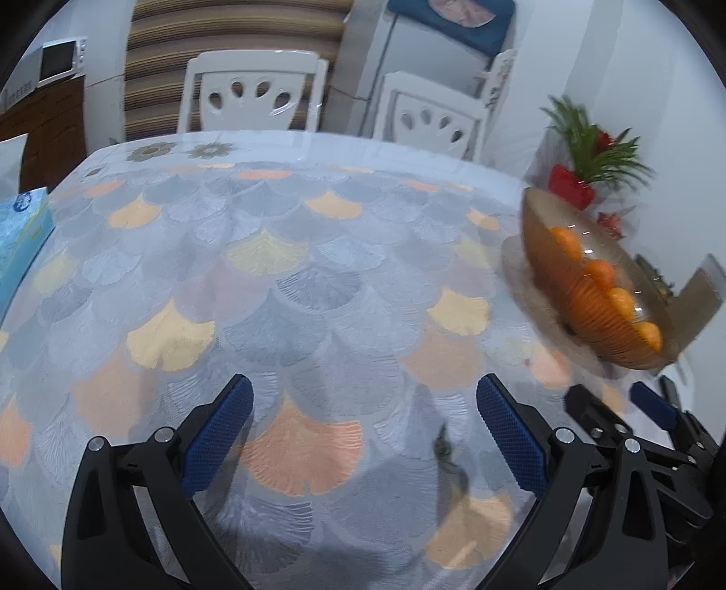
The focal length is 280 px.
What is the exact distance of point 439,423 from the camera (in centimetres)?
13.7

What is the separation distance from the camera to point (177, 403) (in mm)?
106

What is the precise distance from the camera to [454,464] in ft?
0.397

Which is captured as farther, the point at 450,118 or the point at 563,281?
the point at 450,118

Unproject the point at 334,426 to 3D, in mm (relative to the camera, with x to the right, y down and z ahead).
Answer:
(-14, 60, 124)

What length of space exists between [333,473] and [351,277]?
0.128m

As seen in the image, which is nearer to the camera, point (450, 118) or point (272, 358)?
point (272, 358)

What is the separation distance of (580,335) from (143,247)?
0.369 meters

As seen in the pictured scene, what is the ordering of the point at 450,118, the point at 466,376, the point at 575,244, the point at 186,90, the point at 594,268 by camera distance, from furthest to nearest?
the point at 450,118, the point at 186,90, the point at 575,244, the point at 594,268, the point at 466,376

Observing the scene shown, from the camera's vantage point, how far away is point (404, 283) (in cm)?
20.5

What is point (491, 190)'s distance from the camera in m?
0.481

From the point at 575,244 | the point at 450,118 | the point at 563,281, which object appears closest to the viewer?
the point at 563,281

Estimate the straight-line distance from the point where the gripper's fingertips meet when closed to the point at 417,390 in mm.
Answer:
39

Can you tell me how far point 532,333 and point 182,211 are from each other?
31.8 cm

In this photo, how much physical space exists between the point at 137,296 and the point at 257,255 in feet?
0.298

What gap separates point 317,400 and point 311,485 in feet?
0.141

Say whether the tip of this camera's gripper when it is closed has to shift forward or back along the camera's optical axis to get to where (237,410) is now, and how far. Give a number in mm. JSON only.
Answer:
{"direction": "back", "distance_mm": 36}

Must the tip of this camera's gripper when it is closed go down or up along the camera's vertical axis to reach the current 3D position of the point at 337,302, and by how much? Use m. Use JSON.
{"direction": "up", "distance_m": 0.033}

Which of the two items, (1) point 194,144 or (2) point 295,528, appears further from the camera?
(1) point 194,144

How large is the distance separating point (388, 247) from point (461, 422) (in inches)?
5.88

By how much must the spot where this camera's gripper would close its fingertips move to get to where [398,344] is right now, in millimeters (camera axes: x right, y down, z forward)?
(22, -8, 36)

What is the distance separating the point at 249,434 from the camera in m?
0.110

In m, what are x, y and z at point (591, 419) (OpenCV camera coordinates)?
(0.117, 0.062, 0.098)

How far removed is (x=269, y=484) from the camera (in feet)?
0.317

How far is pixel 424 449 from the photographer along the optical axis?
0.409 ft

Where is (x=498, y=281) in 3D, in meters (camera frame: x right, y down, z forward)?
(0.128, -0.017, 0.243)

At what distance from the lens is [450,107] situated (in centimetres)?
66.3
